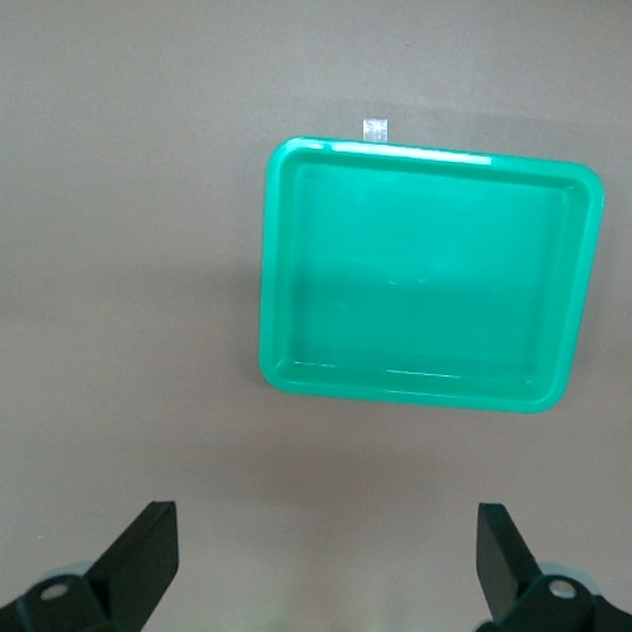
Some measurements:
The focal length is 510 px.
1. Determine the axial distance between the fingertips and the green tray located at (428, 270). Use millimeters.
391 mm
2. Hey, is the hand aimed at the green tray to within about 48 mm?
Nope
